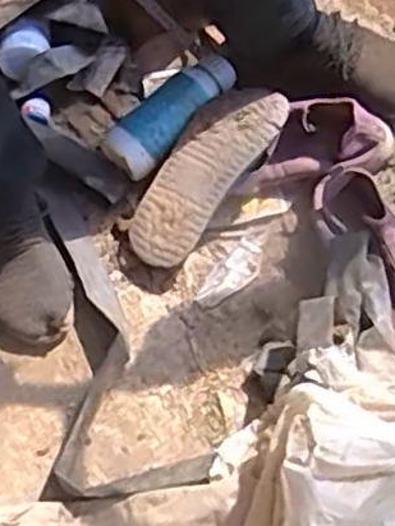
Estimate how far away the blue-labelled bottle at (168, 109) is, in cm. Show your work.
Endpoints: (117, 165), (224, 57)
True size: about 19.5 cm
Size in the image = sqrt((224 - 117)^2 + (165 - 57)^2) = 152 px
Focal length: about 820 px
Distance = focal length * true size / size in the image = 820 * 19.5 / 152 = 105.2 cm
